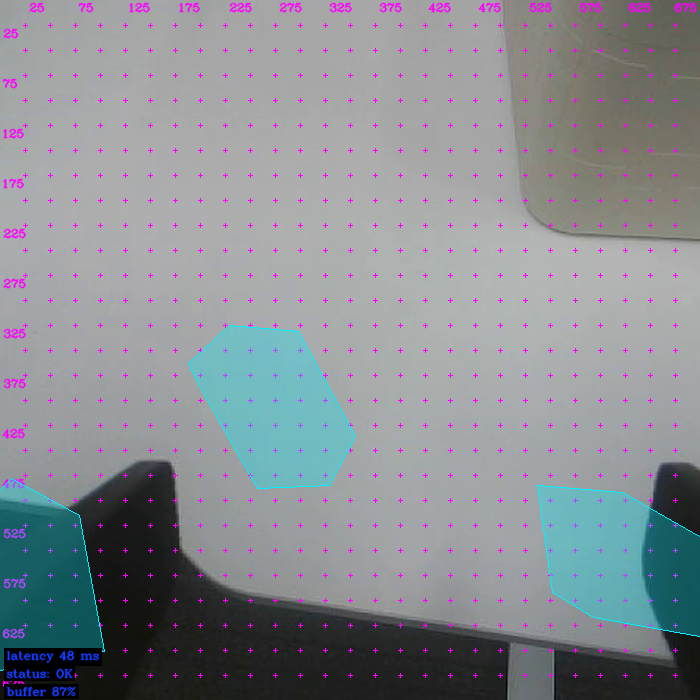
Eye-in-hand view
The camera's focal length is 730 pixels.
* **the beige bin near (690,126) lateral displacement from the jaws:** Right by 14.1cm
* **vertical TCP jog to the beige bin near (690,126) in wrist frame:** Up by 3.5cm
